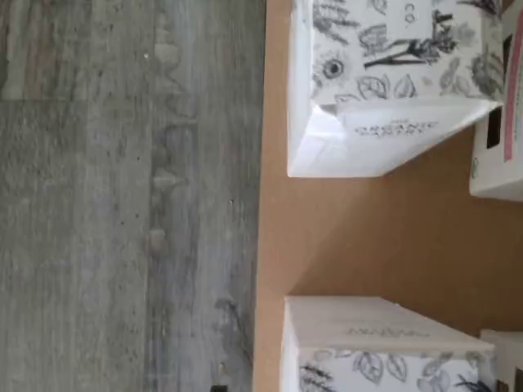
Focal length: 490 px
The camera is 34.3 cm above the shelf.
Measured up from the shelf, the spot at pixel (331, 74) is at 18.3 cm.
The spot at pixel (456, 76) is 18.7 cm above the shelf.
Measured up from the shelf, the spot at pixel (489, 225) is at 0.0 cm.
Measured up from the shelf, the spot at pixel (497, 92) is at 18.3 cm.
